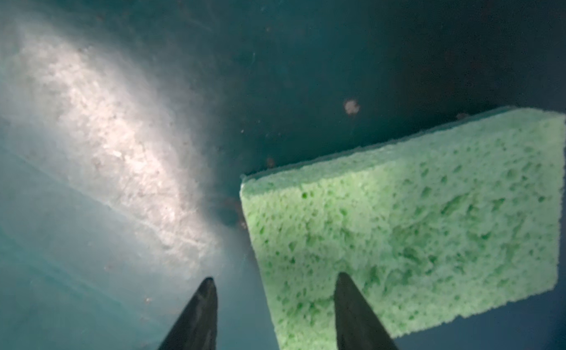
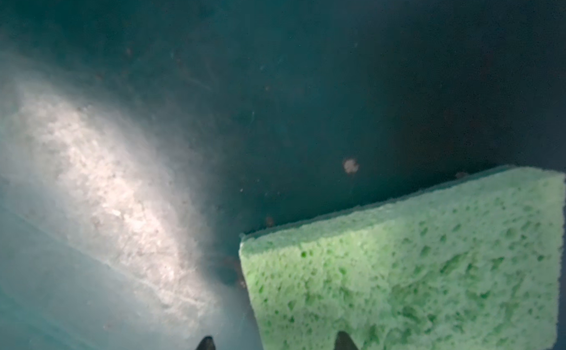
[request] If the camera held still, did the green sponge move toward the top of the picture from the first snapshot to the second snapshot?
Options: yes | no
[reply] no
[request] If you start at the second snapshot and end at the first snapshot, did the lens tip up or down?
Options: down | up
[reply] down
